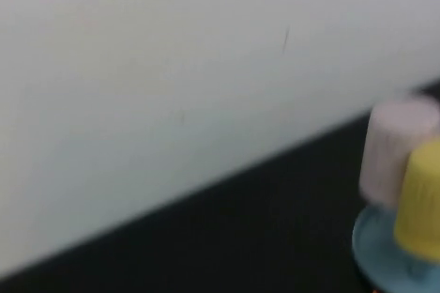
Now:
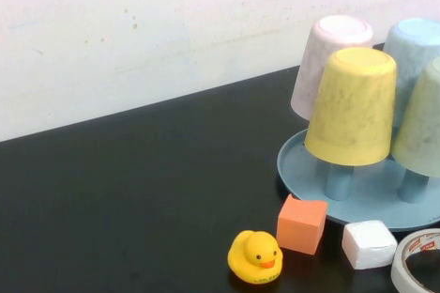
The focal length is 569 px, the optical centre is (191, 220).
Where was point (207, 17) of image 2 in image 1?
[257, 93]
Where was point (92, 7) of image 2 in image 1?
[140, 112]
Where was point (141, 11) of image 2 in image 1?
[189, 104]
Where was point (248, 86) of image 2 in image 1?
[308, 151]
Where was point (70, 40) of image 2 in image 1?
[123, 147]
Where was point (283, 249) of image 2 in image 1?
out of view
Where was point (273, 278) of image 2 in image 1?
out of view
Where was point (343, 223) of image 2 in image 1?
out of view
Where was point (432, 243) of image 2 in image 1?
out of view
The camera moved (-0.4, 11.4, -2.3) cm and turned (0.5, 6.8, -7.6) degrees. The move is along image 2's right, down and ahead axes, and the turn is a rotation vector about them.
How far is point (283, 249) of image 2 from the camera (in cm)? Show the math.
Match in image 1: out of view, so can't triangulate
Depth by eye ≈ 52.5 cm
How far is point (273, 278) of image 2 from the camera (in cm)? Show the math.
Match in image 1: out of view, so can't triangulate
Depth by eye ≈ 48.9 cm
